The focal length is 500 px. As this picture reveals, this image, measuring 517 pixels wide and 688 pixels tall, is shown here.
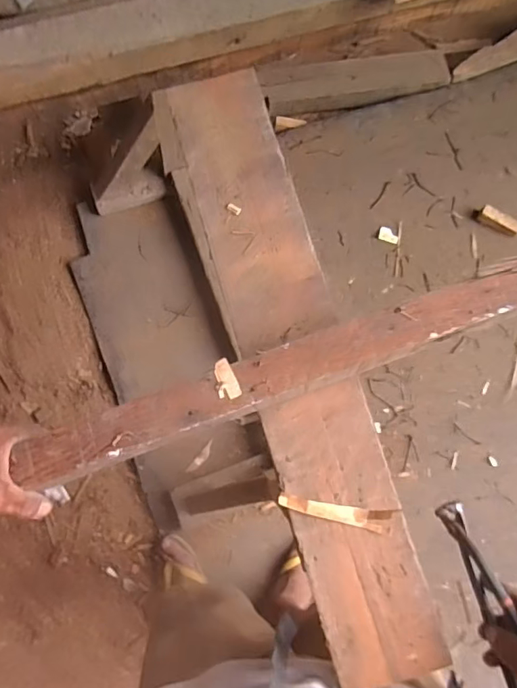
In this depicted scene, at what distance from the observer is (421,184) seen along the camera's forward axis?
132.3 cm

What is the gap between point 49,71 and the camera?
1.660 feet

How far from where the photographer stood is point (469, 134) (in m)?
1.348

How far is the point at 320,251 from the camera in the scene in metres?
1.307

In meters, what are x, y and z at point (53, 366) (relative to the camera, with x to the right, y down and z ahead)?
(-0.520, 0.058, 1.266)

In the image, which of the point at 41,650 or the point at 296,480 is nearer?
the point at 296,480

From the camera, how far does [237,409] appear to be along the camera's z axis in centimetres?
45.6

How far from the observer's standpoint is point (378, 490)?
1.638ft

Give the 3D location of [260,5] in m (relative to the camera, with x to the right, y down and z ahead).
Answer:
(0.002, -0.344, 0.506)

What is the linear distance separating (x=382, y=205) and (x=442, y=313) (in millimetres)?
925

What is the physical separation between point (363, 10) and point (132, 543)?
3.794 feet

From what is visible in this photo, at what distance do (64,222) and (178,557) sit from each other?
0.900 meters

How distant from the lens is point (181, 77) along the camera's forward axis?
560 millimetres

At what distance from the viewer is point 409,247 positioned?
1.299 metres

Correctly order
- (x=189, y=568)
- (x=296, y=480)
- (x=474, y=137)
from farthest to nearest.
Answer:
(x=474, y=137) > (x=189, y=568) > (x=296, y=480)

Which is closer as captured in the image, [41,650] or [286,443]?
[286,443]

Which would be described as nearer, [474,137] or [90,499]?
[90,499]

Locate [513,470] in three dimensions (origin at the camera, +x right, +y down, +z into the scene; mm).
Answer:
(631, 312, 1231)

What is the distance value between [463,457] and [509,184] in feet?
2.392

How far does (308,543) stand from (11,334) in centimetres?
104.9

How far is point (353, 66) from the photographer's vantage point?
1.339 m

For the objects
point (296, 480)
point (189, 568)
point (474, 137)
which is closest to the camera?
point (296, 480)

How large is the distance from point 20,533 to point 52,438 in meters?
0.915
